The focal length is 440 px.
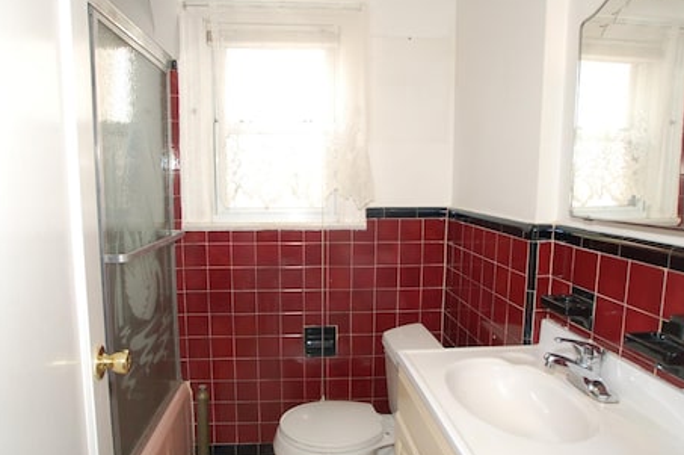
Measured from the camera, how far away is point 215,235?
2030mm

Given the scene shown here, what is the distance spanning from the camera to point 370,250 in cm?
211

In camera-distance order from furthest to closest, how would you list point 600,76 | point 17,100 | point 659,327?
point 600,76 > point 659,327 > point 17,100

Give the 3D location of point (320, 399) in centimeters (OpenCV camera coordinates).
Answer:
(-11, 85, 216)

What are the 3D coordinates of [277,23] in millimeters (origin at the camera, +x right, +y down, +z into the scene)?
(-292, -902, 1975)

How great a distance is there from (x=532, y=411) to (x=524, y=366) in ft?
0.41

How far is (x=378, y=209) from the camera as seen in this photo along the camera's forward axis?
83.0 inches

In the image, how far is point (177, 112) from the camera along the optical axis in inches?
77.7

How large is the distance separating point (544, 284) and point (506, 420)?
454mm

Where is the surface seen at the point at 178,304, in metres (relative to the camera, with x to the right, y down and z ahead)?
(-0.78, 0.37, 2.05)

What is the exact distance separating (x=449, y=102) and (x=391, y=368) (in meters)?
1.23

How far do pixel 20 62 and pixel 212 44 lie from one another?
4.87 ft

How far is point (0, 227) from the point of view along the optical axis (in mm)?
551

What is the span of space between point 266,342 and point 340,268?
0.51 metres

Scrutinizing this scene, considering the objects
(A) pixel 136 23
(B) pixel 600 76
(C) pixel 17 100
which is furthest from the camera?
(A) pixel 136 23

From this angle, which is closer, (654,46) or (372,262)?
(654,46)

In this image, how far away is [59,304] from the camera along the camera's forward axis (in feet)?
2.29

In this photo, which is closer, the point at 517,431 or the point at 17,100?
the point at 17,100

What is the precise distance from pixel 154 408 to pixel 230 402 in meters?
0.49

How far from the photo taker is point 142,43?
161 cm

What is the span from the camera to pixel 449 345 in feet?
6.83

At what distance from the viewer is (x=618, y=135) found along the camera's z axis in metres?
1.17

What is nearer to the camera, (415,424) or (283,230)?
(415,424)
